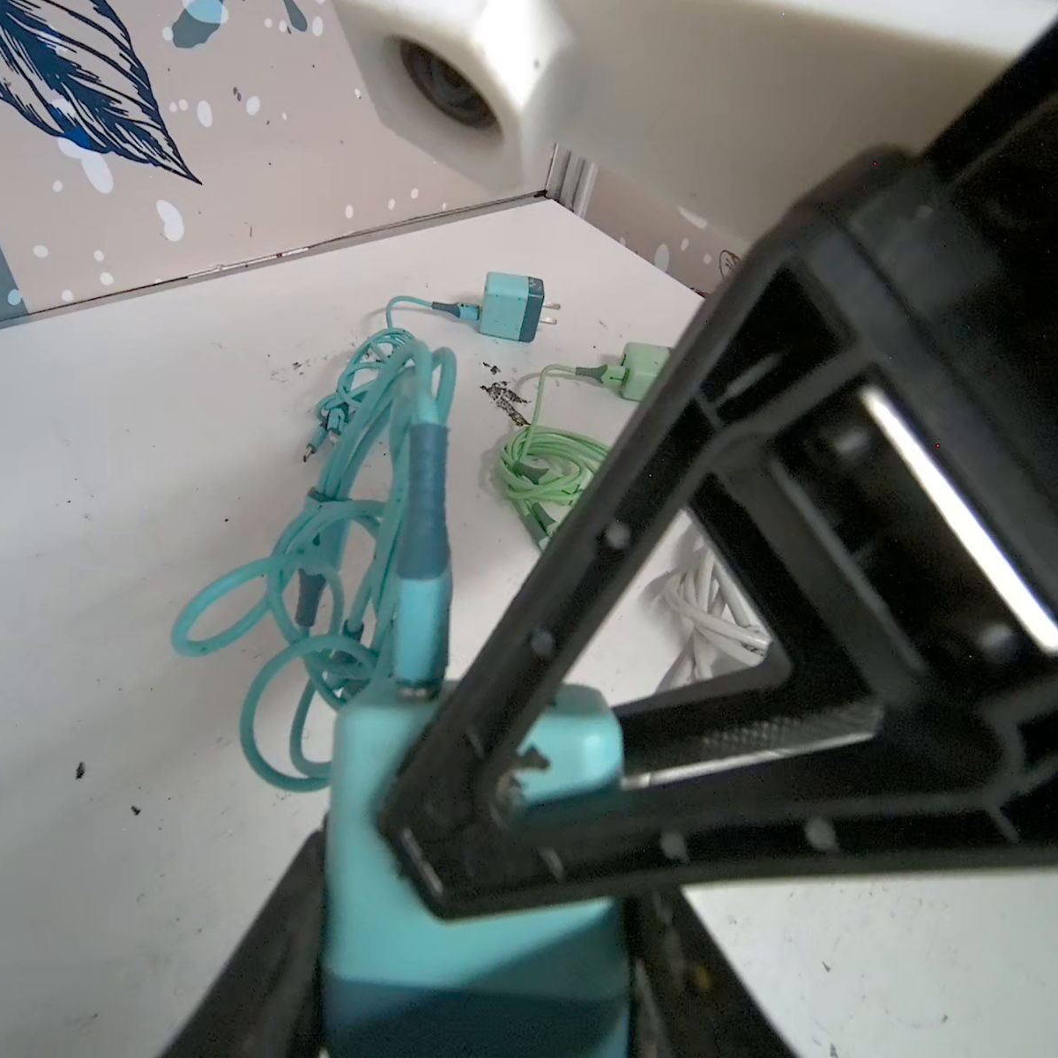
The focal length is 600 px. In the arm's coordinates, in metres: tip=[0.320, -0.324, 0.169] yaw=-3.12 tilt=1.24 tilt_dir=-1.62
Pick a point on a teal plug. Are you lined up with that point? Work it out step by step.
Teal plug: pixel (472, 958)
Where the gripper would land if lowered vertically: (471, 853)
Offset right in the picture ≈ -0.002 m
Offset up in the picture ≈ -0.015 m
Picture right, in the arm's axes = (cos(yaw), sin(yaw)) = (cos(-3.12), sin(-3.12)) = (-1.000, -0.022)
Picture up, in the arm's axes = (-sin(yaw), cos(yaw)) = (0.022, -1.000)
Move = offset right · picture right + offset up · picture up = -0.002 · (-1.000, -0.022) + (-0.015) · (0.022, -1.000) = (0.002, 0.015) m
New position = tip + move = (0.320, -0.324) + (0.002, 0.015) = (0.322, -0.309) m
Length of the move = √(0.002² + 0.015²) = 0.015 m
Lined up (within 0.02 m)? 0.015 < 0.02, so yes
